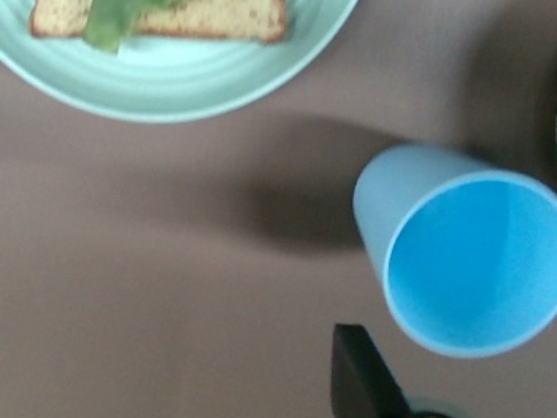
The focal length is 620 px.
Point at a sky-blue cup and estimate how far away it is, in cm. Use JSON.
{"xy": [473, 250], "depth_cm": 29.3}
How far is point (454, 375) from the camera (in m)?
0.345
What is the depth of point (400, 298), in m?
0.263
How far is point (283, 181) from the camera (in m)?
0.317
